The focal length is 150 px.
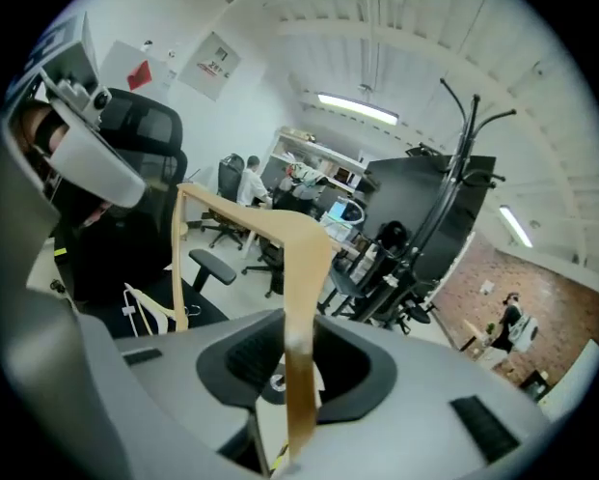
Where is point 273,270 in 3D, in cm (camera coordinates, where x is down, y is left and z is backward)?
(34.8, 29.2, -160.1)

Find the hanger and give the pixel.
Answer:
[301,272]

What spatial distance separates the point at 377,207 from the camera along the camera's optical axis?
103.4cm

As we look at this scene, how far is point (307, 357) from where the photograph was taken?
0.10 m

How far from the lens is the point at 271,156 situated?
250.2cm

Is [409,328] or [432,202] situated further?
[409,328]

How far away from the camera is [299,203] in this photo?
3.891ft

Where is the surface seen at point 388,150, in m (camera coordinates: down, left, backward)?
(-1.749, -1.741, -2.308)

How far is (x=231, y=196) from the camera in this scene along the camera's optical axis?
1491mm

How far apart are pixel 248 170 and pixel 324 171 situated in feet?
4.70

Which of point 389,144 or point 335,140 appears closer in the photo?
point 389,144

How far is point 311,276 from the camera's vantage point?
0.384ft

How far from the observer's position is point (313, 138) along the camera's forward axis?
7.507 feet

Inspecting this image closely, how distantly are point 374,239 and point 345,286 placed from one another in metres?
0.41

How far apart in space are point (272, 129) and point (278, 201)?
182.0cm

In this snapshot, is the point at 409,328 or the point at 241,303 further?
the point at 409,328

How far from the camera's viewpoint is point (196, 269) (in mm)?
1252

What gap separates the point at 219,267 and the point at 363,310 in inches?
22.89
